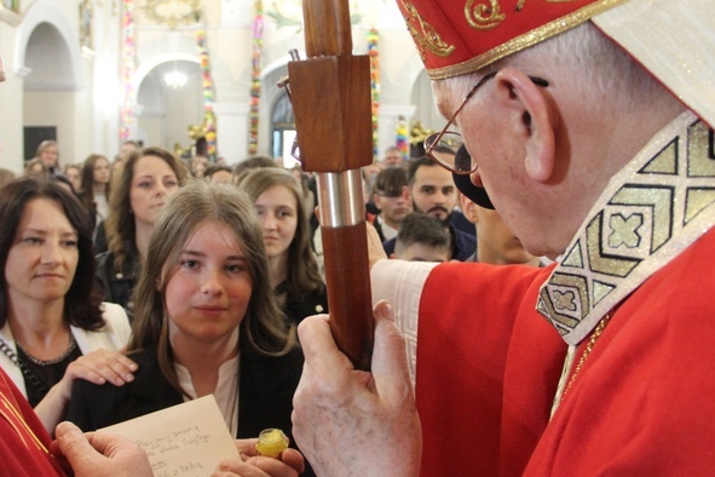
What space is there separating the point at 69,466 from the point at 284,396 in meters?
0.77

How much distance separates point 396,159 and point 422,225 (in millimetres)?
6416

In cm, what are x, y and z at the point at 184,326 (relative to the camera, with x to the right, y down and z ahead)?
(-47, 24, 211)

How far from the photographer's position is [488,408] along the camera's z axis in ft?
5.06

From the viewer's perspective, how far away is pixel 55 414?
6.59 feet

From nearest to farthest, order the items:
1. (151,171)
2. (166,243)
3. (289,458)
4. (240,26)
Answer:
(289,458) < (166,243) < (151,171) < (240,26)

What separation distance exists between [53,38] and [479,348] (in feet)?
43.0

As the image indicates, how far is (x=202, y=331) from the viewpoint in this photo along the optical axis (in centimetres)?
210

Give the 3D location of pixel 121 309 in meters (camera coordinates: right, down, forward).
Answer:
(-0.88, 0.26, 2.88)

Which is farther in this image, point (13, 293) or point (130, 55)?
point (130, 55)

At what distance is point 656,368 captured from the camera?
80 centimetres

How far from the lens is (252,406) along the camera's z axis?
6.78ft

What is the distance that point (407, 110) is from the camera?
18.0 m

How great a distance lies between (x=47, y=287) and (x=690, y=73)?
2136 mm

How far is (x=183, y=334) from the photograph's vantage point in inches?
85.2

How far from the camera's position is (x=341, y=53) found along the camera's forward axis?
1.08m

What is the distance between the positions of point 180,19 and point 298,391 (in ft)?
60.7

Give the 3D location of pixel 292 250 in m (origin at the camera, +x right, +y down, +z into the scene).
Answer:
(-0.29, 0.05, 3.40)

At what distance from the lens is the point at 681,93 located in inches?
34.3

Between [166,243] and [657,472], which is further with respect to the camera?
[166,243]

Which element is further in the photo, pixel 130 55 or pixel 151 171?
pixel 130 55

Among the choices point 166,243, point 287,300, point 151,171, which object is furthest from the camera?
point 151,171

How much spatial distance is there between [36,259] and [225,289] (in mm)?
774
